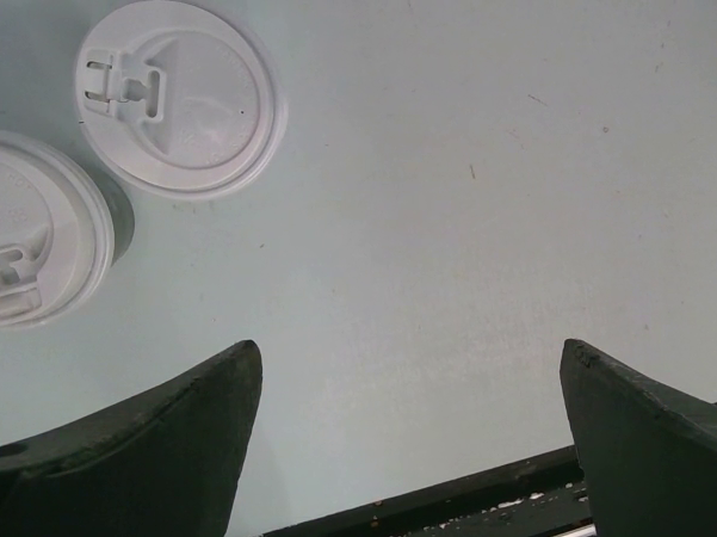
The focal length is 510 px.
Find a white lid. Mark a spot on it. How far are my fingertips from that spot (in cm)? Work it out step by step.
Where the fingertips would meet: at (410, 349), depth: about 14.9 cm
White lid: at (10, 229), depth: about 22.3 cm
Forward = object depth - fingertip depth = 22.3 - 14.9 = 7.4 cm
Right of the fingertips: about -17.6 cm
Down from the fingertips: about -4.3 cm
Total distance = sqrt(forward^2 + right^2 + down^2) = sqrt(7.4^2 + (-17.6)^2 + (-4.3)^2) = 19.6 cm
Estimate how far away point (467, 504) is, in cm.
42.2
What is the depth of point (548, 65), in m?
0.353
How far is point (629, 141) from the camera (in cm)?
37.8
